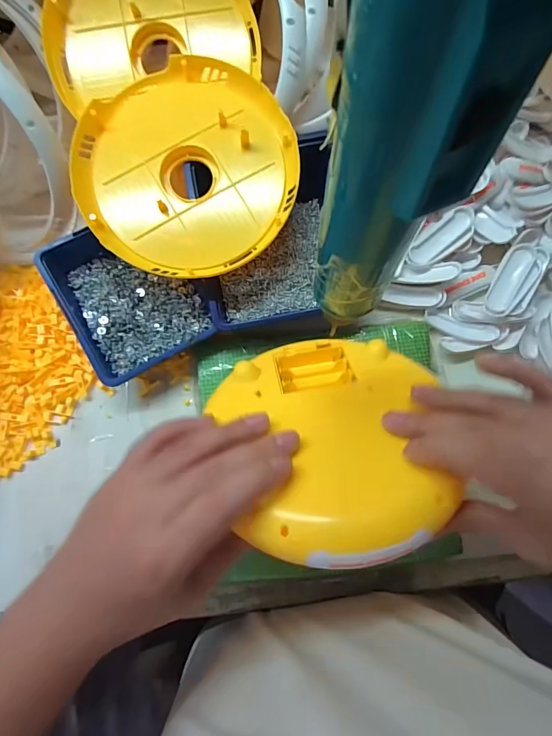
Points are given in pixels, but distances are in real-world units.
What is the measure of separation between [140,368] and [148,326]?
1.66 inches

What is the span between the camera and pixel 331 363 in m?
0.315

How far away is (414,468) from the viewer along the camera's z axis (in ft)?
0.727

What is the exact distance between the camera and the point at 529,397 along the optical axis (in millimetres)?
222

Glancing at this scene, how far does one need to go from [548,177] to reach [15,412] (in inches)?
22.72

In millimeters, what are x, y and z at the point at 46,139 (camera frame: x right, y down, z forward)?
(-188, -187, 333)

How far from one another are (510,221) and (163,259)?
34.2 cm

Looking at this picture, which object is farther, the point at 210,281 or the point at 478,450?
the point at 210,281

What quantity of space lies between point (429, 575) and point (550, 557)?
0.534 feet

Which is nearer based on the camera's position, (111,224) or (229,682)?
(229,682)

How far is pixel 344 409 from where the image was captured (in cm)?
26.5

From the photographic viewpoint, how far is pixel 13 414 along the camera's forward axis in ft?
1.247

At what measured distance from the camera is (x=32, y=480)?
1.252 feet

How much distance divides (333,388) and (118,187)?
0.828 feet

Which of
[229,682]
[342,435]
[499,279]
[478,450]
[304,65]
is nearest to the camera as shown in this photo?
[478,450]

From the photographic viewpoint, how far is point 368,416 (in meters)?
0.256

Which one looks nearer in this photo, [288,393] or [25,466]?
[288,393]

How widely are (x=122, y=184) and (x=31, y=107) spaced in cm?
8.2

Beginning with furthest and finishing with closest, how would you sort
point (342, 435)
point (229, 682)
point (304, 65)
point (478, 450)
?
point (304, 65) > point (229, 682) > point (342, 435) > point (478, 450)

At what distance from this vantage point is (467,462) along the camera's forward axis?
19.4 cm

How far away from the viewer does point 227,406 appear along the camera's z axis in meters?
0.271

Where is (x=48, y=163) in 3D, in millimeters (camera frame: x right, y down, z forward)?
(-192, -173, 342)

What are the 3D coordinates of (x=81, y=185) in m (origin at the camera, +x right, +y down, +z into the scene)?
(-0.161, -0.151, 0.334)
